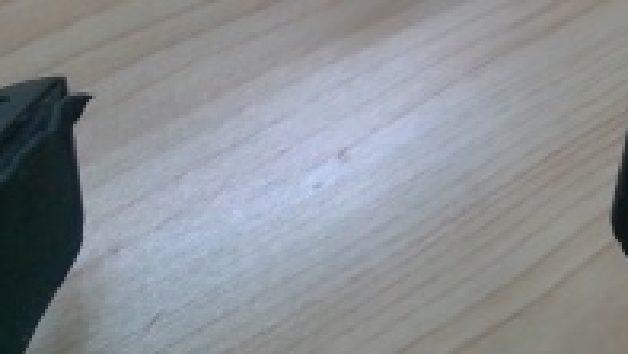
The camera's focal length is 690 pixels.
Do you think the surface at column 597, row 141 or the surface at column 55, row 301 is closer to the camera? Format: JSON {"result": "surface at column 55, row 301"}
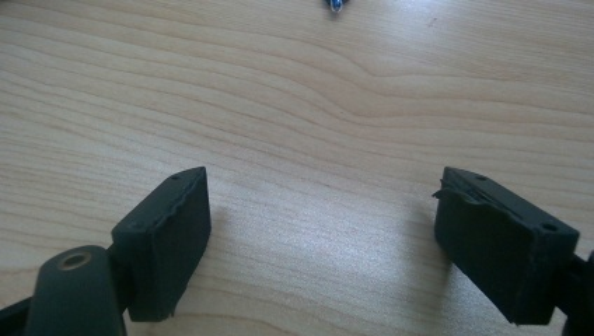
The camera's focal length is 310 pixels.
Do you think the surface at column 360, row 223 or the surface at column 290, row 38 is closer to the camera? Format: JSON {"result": "surface at column 360, row 223"}
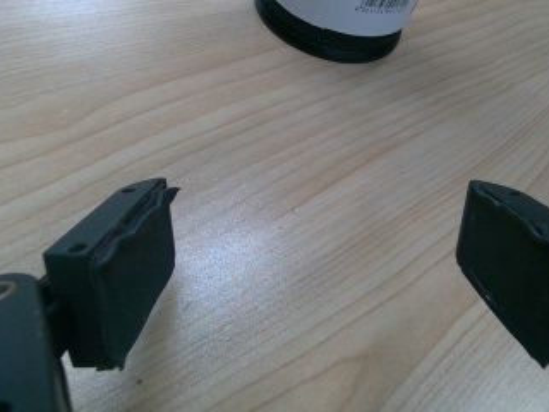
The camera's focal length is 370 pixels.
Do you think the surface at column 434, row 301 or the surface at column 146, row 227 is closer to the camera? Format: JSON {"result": "surface at column 146, row 227"}
